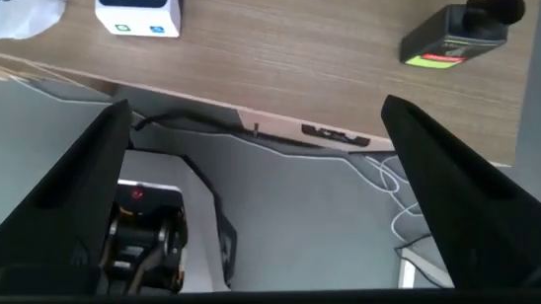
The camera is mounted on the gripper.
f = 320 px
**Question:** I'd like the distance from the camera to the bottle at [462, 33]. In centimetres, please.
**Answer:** Roughly 31.3cm.

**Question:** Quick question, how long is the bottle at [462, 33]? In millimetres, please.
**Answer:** It's about 142mm long.

